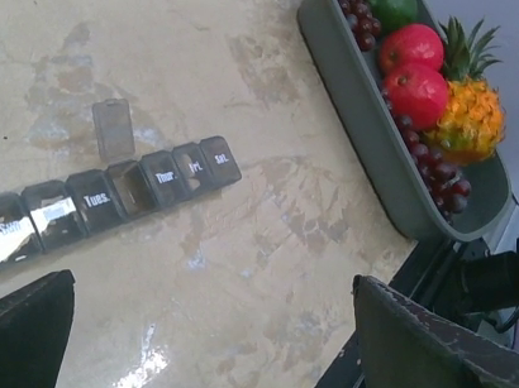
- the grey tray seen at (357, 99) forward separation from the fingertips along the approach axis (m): 0.350
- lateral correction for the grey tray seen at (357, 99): right
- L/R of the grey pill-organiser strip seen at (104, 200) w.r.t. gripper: left
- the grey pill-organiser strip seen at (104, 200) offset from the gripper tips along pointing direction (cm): 12.6
